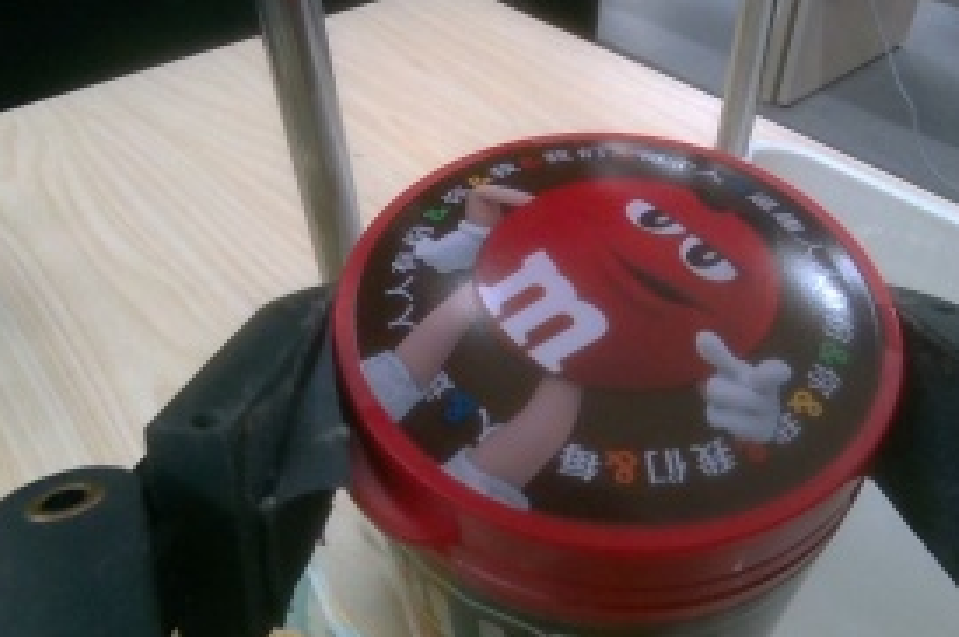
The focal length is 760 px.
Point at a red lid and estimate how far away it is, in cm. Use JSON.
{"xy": [617, 323], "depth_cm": 8.2}
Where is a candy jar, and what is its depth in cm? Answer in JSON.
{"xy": [617, 386], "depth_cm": 7.7}
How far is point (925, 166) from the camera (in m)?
1.620
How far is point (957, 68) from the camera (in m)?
1.957
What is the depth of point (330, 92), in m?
0.150
